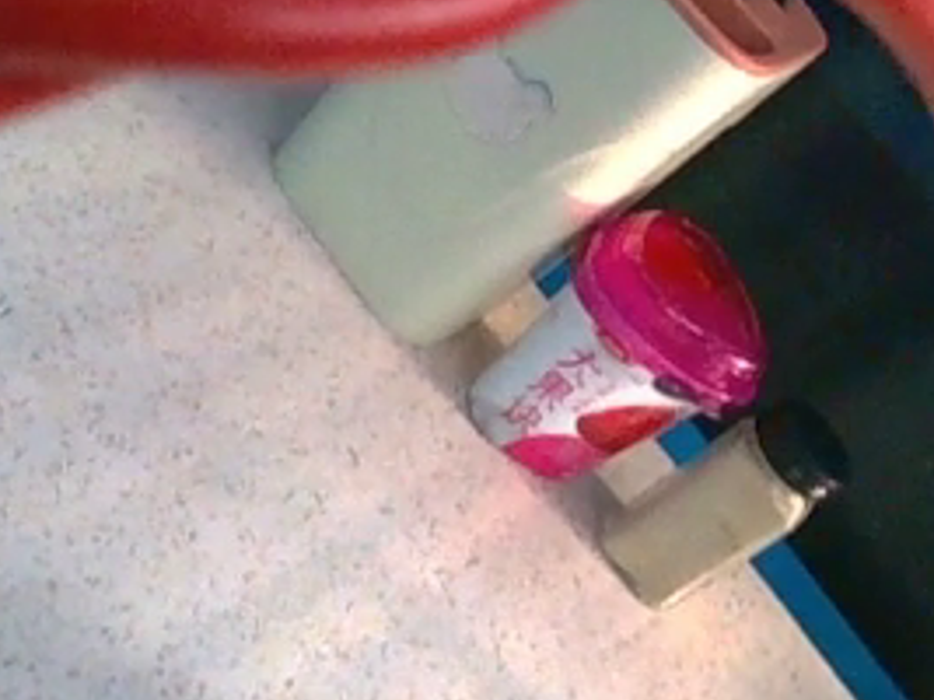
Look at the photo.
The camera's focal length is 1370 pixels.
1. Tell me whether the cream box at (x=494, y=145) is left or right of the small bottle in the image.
left
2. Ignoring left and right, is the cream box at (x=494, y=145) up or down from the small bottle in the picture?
up
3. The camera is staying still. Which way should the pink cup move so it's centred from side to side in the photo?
left
